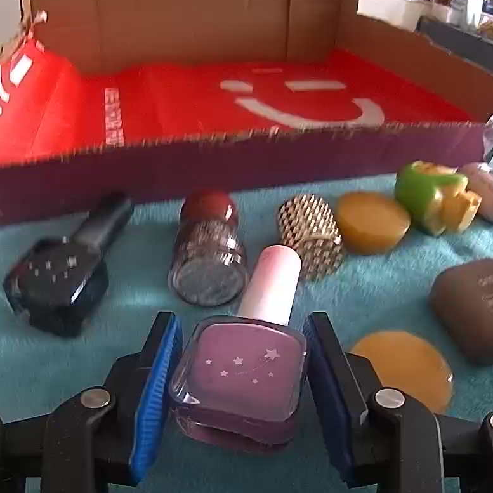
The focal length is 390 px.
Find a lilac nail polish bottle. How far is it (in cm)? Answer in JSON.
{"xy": [237, 378], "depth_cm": 9.5}
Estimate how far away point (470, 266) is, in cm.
14.9
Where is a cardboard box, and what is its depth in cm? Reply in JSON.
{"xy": [121, 11], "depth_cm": 34.4}
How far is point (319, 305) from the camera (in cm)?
15.2
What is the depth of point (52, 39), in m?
0.336
